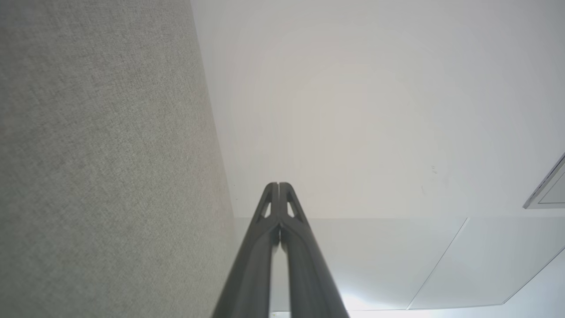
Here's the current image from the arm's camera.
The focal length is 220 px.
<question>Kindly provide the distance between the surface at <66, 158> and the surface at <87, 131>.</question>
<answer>2.0 cm</answer>
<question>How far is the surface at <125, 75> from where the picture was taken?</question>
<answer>15.6 cm</answer>
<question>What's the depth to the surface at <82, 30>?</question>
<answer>12.3 cm</answer>
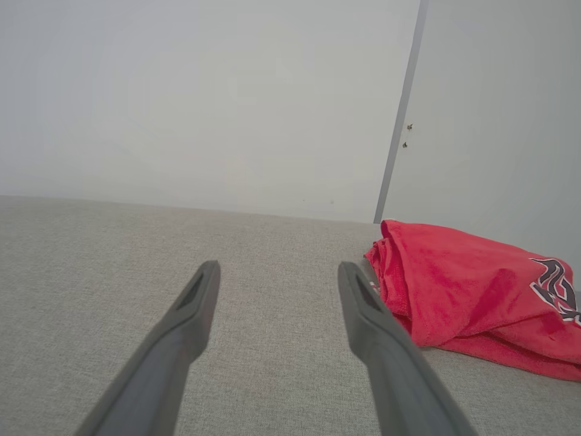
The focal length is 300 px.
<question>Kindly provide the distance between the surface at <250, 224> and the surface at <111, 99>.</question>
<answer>44.4 cm</answer>
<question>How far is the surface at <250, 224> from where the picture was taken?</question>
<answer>42.1 cm</answer>
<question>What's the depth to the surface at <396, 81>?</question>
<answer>58.8 cm</answer>
